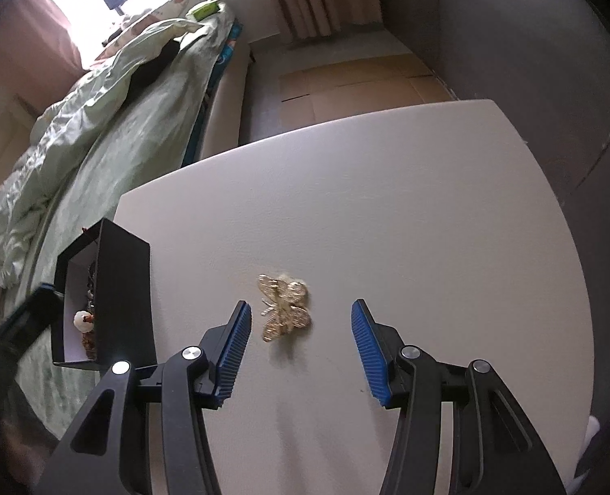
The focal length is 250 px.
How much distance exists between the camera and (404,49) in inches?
35.72

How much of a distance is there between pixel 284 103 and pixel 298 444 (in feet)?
3.58

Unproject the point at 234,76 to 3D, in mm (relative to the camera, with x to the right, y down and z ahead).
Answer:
(-275, -672, 784)

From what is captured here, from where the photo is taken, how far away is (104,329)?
0.12 m

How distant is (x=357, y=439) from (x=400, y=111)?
0.25 meters

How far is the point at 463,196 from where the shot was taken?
0.14 meters

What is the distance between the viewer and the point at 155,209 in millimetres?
225

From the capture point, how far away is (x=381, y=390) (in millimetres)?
71

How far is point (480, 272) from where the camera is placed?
4.96 inches

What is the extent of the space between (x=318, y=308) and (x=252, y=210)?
0.09 m

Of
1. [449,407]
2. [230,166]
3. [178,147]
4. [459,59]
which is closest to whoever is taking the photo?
[449,407]

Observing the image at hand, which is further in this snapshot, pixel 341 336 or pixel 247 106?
pixel 247 106

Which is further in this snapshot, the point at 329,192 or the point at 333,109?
the point at 333,109

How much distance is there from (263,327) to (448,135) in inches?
7.93

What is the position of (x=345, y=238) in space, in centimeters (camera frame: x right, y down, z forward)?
(2.6, -0.6, 16.0)

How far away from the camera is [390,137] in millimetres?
179

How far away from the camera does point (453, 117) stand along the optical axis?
0.550 feet

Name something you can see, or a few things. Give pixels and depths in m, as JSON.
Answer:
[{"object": "gold butterfly brooch", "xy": [284, 307], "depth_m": 0.151}, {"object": "table", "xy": [380, 209], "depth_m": 0.160}]
